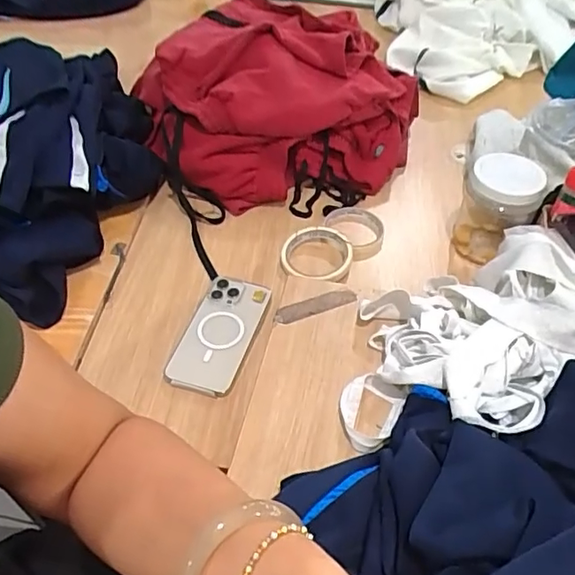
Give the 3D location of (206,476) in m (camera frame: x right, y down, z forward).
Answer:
(-0.044, 0.103, 0.300)

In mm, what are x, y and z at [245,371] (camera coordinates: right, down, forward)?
(-48, 98, 639)

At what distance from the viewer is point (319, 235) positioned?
763 mm

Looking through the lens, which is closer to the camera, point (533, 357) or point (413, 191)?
point (533, 357)

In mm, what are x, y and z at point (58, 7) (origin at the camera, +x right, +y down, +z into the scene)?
(-472, -579, 1179)

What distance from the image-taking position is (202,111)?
0.78 metres

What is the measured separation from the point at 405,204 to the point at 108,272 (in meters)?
0.45

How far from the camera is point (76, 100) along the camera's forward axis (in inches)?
29.66

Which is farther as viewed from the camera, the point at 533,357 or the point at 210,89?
the point at 210,89

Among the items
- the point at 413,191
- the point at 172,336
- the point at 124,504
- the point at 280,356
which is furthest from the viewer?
the point at 413,191

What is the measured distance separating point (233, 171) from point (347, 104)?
0.19 meters

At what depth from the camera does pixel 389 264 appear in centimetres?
77.0

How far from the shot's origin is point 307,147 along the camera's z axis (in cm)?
81.4

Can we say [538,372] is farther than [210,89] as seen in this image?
No

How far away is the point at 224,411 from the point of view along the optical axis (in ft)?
1.95

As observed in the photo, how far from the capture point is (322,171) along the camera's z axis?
0.84 meters

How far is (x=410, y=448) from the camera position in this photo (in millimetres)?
441

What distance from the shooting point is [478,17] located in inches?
42.67

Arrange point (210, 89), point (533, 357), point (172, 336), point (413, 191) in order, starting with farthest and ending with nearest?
point (413, 191) > point (210, 89) > point (172, 336) > point (533, 357)

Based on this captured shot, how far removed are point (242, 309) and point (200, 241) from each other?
0.14m

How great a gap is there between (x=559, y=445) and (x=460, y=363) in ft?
0.37

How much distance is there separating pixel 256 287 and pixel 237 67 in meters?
0.34

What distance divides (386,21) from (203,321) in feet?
2.97
